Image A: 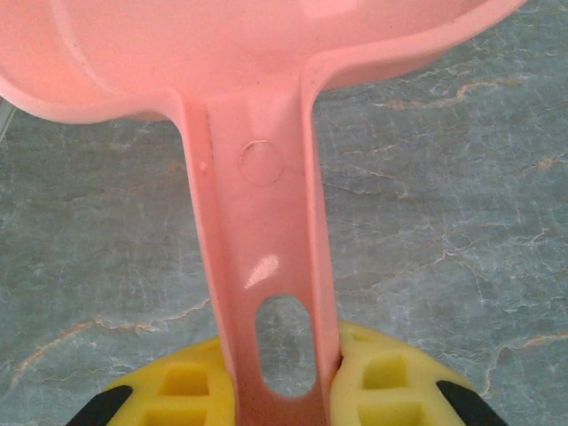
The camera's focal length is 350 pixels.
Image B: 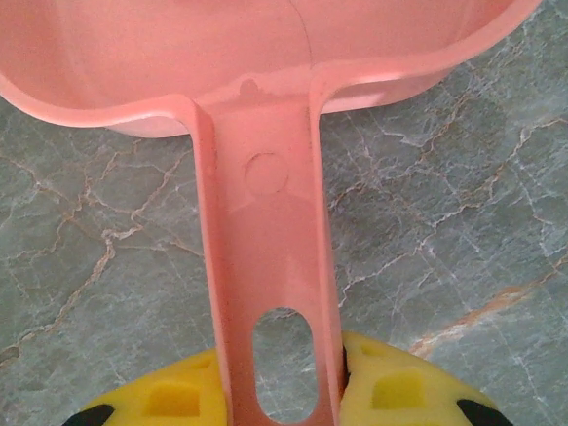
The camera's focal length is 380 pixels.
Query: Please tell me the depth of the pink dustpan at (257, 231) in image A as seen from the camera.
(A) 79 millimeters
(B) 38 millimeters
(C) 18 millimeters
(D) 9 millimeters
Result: A
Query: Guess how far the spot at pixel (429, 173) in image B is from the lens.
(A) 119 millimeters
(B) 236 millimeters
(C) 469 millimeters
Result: A
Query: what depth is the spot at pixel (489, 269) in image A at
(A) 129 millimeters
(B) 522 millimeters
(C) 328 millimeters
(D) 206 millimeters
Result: C
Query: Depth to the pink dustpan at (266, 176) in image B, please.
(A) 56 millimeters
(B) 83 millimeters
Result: B
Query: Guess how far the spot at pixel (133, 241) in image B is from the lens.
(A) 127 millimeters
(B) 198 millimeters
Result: A
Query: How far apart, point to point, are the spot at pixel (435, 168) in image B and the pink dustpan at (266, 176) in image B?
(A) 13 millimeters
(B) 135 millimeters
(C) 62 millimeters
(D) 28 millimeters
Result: C
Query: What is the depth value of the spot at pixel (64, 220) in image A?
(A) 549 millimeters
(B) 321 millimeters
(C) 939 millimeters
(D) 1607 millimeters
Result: B
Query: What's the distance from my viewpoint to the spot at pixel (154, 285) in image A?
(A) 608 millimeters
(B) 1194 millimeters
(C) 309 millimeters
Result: C
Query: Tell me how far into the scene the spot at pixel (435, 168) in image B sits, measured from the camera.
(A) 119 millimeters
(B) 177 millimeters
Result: A
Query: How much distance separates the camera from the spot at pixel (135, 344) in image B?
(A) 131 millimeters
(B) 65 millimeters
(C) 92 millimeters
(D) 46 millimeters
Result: A
